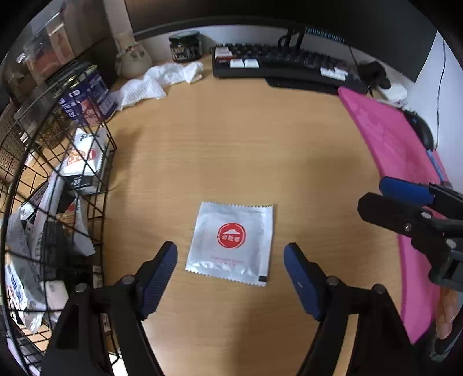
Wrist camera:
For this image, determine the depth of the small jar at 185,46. Roughly 24 cm
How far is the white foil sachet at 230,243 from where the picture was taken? Roughly 14 cm
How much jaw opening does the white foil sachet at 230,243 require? Roughly 6 cm
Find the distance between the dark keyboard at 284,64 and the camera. Roughly 23 cm
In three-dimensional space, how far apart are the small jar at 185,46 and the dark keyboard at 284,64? Roughly 19 cm
